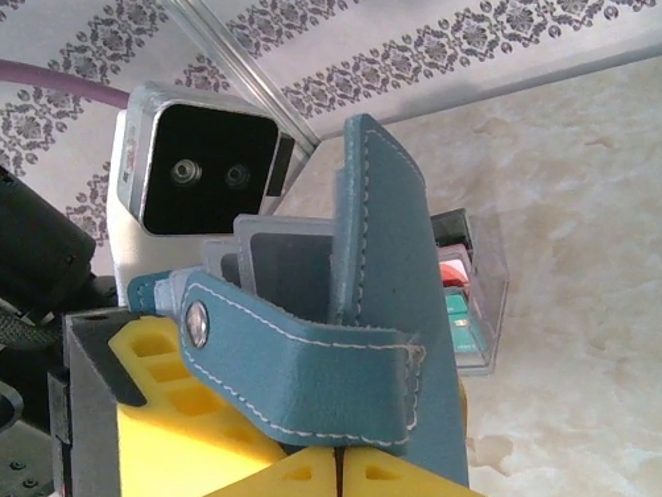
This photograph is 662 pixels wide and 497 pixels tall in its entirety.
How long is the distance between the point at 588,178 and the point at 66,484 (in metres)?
0.47

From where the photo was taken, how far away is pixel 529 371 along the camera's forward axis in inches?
15.08

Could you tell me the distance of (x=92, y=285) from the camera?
0.23 metres

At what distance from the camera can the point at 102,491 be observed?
0.12 meters

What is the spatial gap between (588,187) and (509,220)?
0.07 m

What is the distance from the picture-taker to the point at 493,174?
0.56 metres

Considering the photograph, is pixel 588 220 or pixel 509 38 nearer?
pixel 588 220

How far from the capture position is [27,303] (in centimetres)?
20.1

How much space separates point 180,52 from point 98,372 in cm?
81.4

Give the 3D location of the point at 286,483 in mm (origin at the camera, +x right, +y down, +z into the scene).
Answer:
(-7, 35, 74)

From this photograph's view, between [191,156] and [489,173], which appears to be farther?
[489,173]

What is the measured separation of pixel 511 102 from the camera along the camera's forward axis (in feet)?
2.07

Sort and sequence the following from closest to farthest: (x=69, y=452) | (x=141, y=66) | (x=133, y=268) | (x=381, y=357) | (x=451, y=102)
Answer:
(x=381, y=357), (x=69, y=452), (x=133, y=268), (x=451, y=102), (x=141, y=66)

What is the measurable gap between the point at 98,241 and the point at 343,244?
72.6 cm

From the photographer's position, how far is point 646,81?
0.51 m

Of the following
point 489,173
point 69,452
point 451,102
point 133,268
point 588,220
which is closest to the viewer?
point 69,452

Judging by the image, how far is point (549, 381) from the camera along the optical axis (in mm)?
368

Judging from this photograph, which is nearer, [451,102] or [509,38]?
[509,38]

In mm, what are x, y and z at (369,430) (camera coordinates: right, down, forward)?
(7, 31, 87)

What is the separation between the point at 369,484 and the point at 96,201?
2.502 ft

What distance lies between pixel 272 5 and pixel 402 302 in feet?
2.47

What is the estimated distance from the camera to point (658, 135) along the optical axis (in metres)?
0.45

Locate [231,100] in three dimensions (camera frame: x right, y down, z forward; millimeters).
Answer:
(-33, -48, 173)
